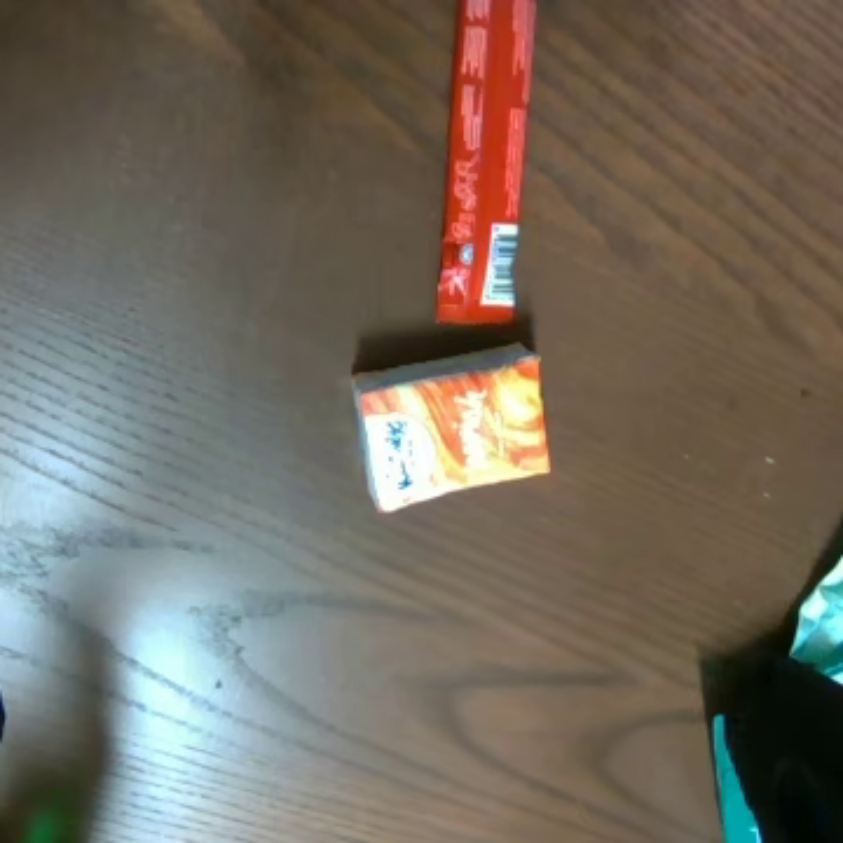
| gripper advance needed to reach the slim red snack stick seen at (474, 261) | 9.0 inches |
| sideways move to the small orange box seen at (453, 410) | 1.5 inches right |
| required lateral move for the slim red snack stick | right |
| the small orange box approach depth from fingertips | 7.7 inches |
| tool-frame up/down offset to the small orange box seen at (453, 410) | 2.1 inches down |
